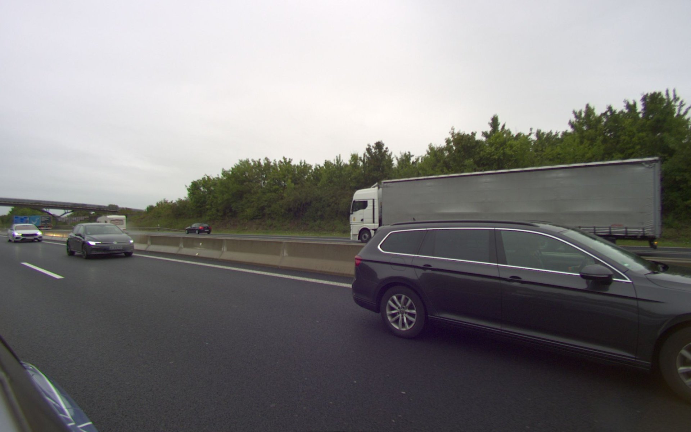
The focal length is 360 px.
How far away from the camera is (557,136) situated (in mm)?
35171

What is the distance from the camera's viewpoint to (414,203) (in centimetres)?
2165

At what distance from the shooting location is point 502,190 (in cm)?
1843

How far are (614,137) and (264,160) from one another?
43.2 m

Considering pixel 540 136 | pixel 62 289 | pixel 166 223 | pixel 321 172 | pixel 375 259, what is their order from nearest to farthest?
pixel 375 259 < pixel 62 289 < pixel 540 136 < pixel 321 172 < pixel 166 223

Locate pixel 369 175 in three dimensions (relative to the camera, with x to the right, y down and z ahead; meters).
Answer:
(3.41, -4.50, 41.91)

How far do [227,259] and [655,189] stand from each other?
17.1 metres

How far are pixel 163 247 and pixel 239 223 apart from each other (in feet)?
124

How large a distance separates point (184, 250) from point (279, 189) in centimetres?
3771

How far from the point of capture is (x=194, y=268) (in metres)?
11.4

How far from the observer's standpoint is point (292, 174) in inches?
1986

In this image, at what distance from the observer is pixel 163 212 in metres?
79.8

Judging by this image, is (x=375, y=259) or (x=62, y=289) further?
(x=62, y=289)

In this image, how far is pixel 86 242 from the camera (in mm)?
15225

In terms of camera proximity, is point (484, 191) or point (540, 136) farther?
point (540, 136)

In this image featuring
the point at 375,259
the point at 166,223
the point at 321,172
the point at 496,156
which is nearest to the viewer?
the point at 375,259

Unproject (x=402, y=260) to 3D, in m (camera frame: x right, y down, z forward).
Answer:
(0.77, 0.55, 4.47)

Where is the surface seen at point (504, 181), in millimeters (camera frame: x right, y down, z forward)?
(8403, -1666, 18327)

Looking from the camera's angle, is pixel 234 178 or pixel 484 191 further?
pixel 234 178

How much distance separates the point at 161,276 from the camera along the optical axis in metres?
9.65

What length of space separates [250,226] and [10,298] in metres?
44.8

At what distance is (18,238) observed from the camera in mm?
28645

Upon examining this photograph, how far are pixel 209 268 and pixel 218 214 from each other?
166 ft
